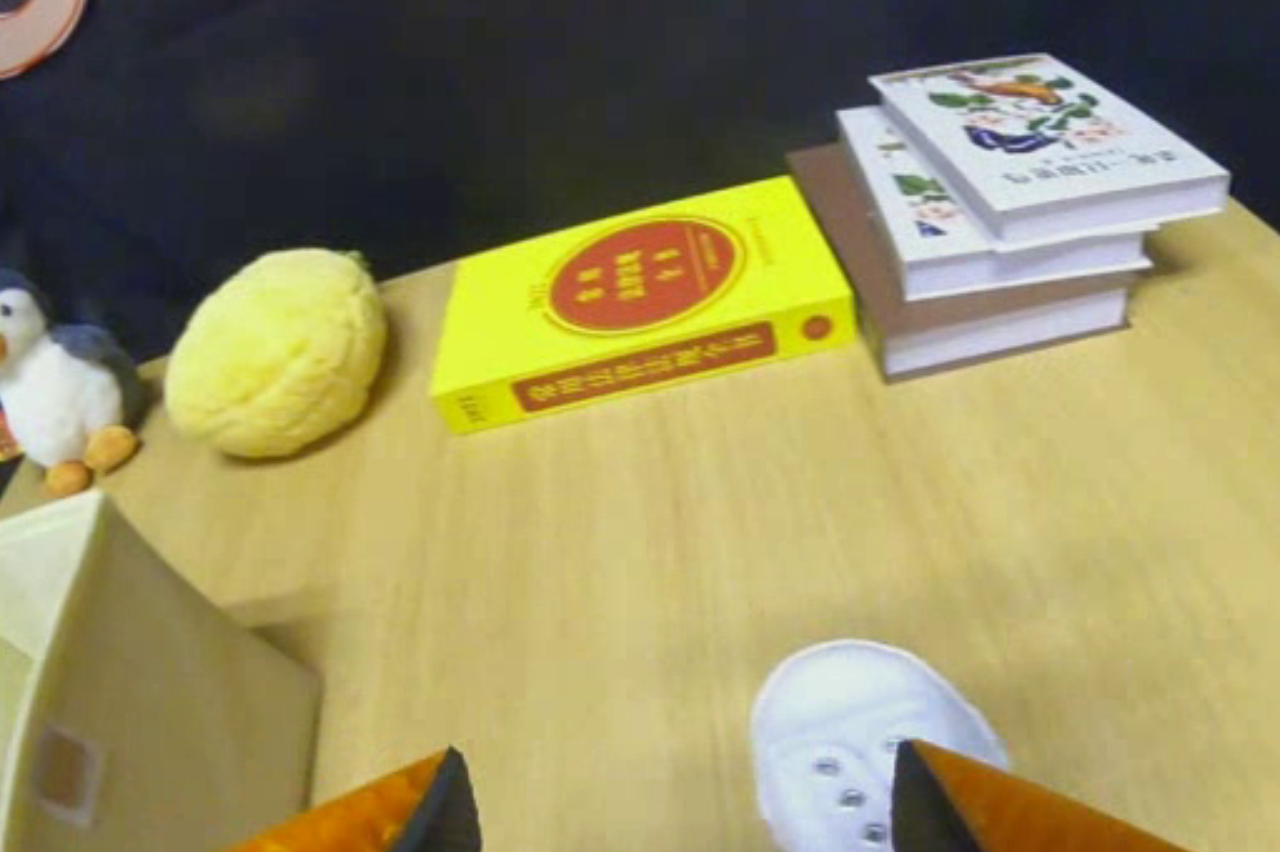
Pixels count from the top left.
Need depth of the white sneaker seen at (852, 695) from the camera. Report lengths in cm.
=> 26.8 cm.
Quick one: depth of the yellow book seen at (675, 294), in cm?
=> 50.4 cm.
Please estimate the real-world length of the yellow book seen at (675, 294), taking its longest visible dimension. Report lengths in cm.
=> 26.1 cm.
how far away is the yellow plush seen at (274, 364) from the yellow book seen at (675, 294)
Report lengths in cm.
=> 26.5 cm.
